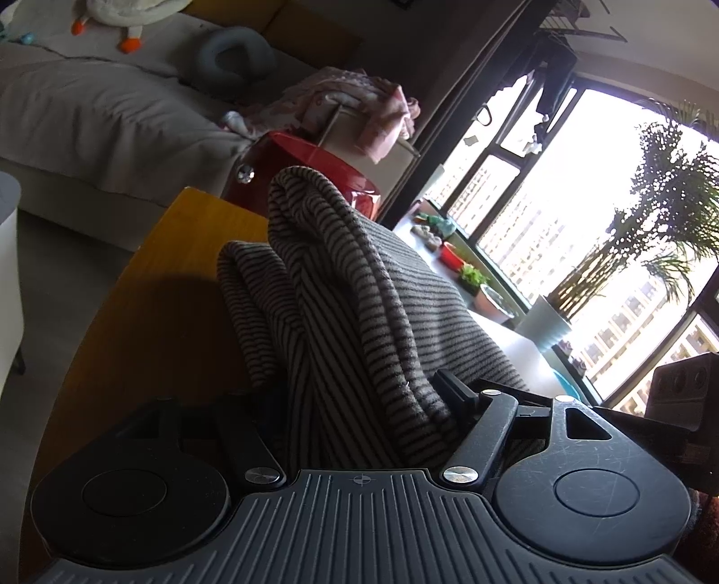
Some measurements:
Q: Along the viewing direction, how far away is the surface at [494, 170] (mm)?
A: Somewhere near 3106 mm.
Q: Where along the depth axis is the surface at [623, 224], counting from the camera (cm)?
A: Depth: 159.4 cm.
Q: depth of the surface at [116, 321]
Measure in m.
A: About 0.134 m from the camera.
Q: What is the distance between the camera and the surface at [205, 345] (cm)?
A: Estimated at 16.1 cm.
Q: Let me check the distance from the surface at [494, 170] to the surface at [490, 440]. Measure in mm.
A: It's about 3573 mm.
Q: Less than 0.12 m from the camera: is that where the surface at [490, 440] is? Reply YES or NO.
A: YES.
